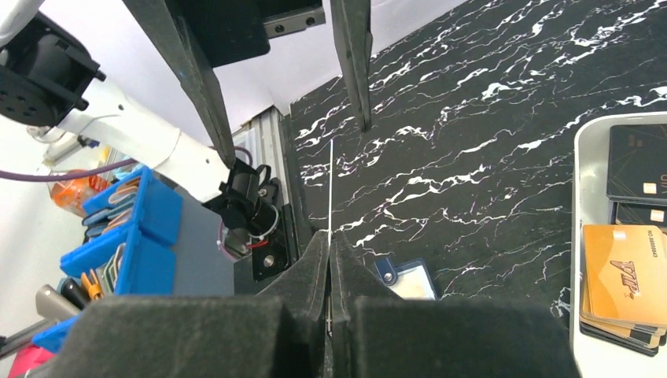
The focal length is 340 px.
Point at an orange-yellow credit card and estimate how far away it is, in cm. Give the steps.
Pixel: (626, 259)
Opposite edges: (625, 225), (625, 321)
Span in pixels = 321 - 225 = 96 px
Actual span ≈ 8.6 cm
Distance from the camera = focal length * actual span / span in pixels = 340 * 8.6 / 96 = 30.5 cm
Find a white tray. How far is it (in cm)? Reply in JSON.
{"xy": [605, 360], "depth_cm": 31.2}
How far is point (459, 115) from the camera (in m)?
0.543
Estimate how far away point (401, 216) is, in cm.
49.7
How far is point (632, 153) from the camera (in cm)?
33.0
